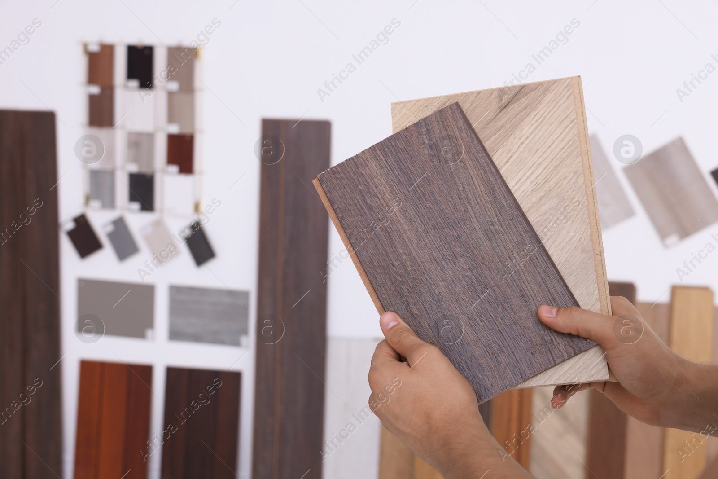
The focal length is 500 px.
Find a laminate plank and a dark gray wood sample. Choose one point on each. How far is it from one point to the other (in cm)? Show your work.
Laminate plank: pixel (542, 186), depth ~ 48.5 cm
Dark gray wood sample: pixel (453, 250), depth ~ 49.1 cm
Gap in the image plane ~ 10.4 cm
Depth gap = 49.1 - 48.5 = 0.6 cm
Distance = sqrt(gap in the image plane**2 + depth gap**2) = sqrt(10.4**2 + 0.6**2) = 10.4 cm
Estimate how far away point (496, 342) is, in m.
0.486
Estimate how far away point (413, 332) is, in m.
0.485
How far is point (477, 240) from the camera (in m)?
0.490
